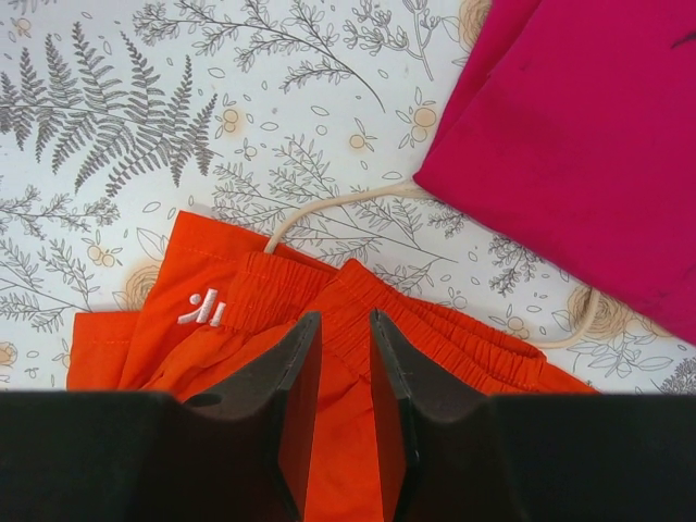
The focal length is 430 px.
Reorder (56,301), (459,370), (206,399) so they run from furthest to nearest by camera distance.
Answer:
1. (56,301)
2. (459,370)
3. (206,399)

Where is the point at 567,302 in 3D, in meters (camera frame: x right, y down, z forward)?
(0.134, 0.023, 0.260)

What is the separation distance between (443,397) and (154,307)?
0.738 feet

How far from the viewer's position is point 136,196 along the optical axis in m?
0.269

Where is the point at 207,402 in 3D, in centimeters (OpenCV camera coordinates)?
(-2.4, 2.3, 7.1)

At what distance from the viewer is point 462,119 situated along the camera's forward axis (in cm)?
23.1

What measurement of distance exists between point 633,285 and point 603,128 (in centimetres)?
8.8

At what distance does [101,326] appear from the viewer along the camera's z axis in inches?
10.50

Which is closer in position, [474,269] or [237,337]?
[237,337]

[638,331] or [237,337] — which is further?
[638,331]

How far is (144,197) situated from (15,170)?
0.087m

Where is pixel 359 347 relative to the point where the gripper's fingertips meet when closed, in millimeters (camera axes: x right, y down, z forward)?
(7, 26, 89)

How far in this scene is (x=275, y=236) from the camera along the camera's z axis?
259mm

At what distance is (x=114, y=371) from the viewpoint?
10.41 inches

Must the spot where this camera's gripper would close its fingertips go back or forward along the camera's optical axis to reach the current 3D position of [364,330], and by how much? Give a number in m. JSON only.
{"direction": "forward", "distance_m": 0.089}

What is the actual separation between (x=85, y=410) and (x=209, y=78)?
26.4 centimetres

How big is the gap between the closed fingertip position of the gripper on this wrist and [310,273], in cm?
10.6

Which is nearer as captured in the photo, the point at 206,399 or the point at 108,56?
the point at 206,399

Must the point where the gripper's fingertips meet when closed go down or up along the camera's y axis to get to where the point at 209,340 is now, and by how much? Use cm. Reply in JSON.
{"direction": "down", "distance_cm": 2.2}

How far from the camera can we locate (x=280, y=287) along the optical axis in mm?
247

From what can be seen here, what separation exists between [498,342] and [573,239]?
0.071m

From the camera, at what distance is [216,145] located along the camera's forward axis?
26.2cm

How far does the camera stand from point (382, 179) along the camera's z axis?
258 mm

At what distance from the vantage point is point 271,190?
0.863 ft

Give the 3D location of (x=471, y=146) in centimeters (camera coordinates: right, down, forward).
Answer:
(6.7, -6.5, 23.3)

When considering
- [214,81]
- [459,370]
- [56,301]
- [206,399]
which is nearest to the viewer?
[206,399]

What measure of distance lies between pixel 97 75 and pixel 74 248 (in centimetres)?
11.0
